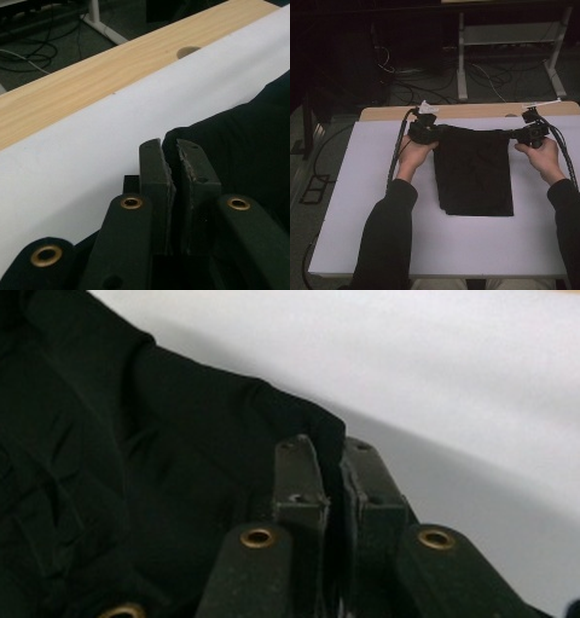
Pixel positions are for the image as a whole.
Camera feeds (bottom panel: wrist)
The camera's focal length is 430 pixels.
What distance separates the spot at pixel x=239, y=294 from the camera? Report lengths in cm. 27.2 cm.
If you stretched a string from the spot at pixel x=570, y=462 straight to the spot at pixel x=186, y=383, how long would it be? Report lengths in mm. 142 mm.
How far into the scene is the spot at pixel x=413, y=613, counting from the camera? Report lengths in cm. 6.2 cm.
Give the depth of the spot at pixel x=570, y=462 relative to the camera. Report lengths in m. 0.152 m.
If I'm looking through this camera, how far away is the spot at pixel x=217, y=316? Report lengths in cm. 27.0 cm.
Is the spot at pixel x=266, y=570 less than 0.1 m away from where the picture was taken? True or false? True.
